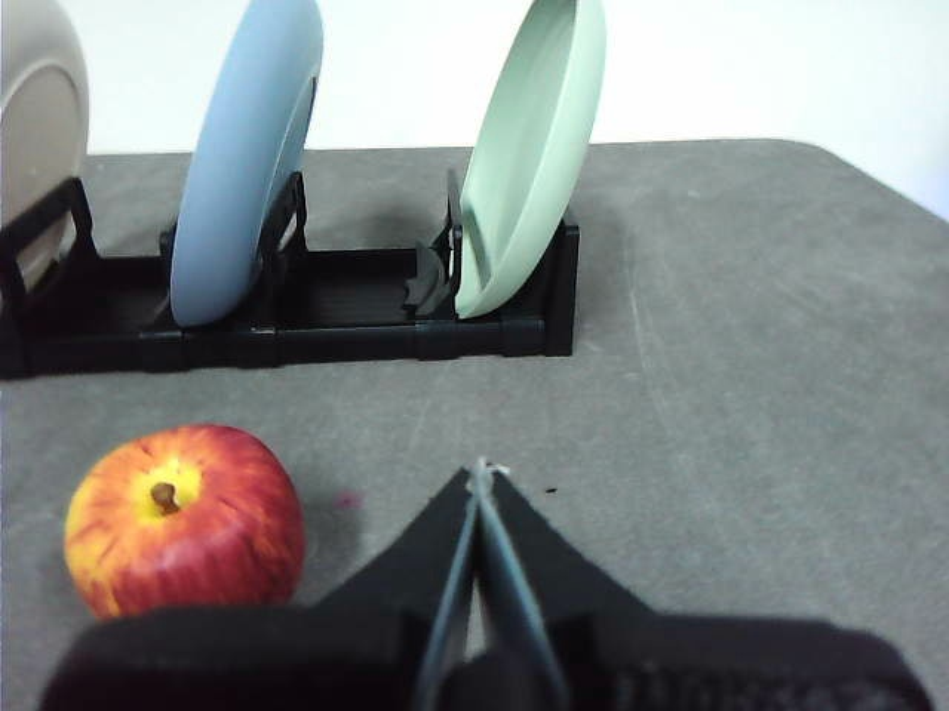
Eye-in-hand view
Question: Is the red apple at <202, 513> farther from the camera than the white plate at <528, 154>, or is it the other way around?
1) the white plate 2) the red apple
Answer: 1)

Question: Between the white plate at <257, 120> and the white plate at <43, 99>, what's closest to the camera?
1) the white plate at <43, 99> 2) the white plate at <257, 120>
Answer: 2)

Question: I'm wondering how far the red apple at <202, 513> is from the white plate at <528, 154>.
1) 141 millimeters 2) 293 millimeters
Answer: 2)

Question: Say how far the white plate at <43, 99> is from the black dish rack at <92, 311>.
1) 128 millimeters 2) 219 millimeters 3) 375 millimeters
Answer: 1)

